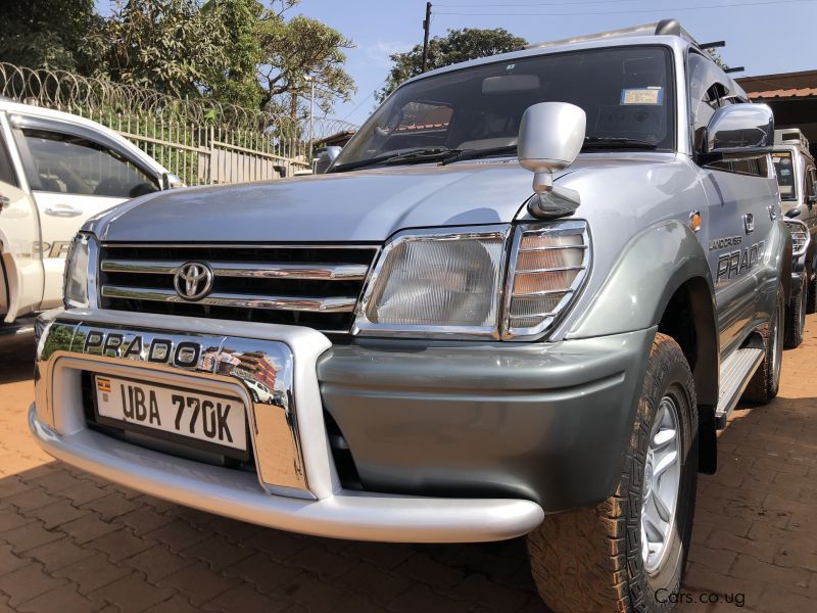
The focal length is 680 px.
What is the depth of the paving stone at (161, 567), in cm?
242.8
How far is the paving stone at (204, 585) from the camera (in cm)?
229.1
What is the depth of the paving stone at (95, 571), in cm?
235.2
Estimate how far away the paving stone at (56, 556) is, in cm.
247.5
